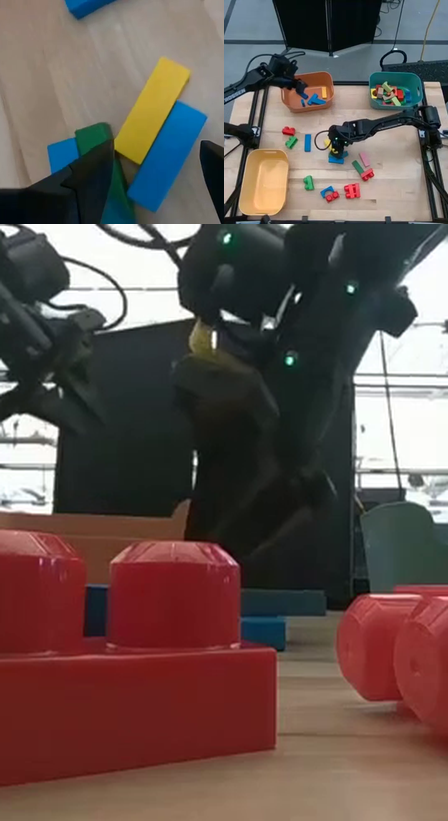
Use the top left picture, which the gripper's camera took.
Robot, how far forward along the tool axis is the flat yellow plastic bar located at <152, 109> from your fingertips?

3.6 cm.

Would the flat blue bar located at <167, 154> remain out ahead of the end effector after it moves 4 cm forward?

No.

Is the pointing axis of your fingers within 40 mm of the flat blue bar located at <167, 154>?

Yes.

